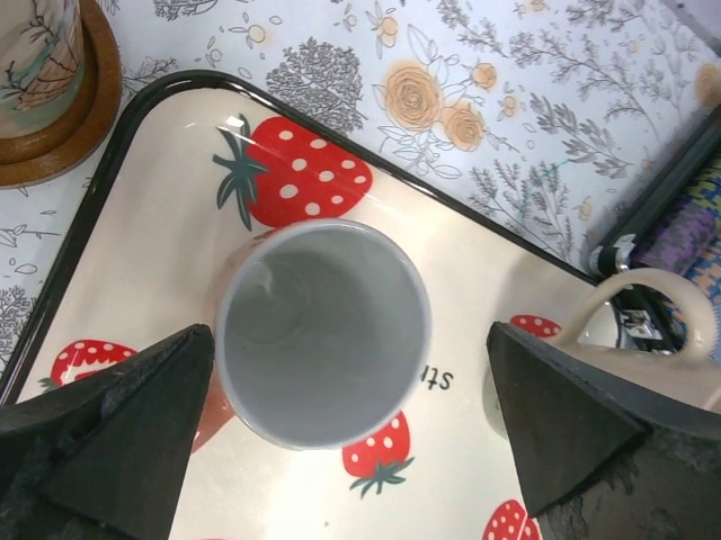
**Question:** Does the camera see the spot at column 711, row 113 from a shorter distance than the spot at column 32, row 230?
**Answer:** nope

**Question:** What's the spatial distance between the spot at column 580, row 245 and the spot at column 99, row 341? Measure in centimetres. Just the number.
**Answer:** 32.1

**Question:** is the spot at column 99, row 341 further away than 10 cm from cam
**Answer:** yep

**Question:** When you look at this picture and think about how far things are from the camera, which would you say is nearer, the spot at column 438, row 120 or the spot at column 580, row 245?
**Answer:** spot at column 438, row 120

